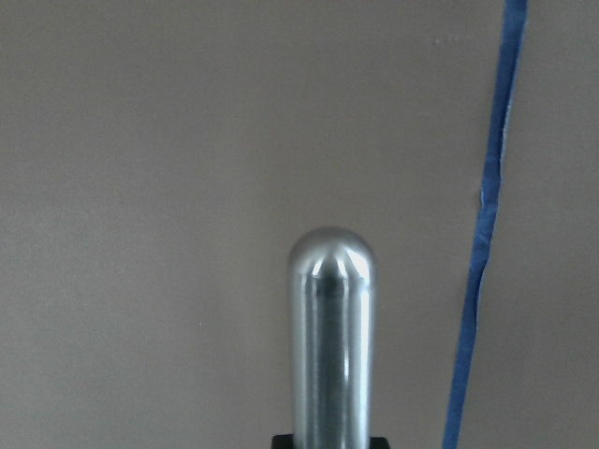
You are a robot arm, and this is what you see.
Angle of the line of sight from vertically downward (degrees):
26
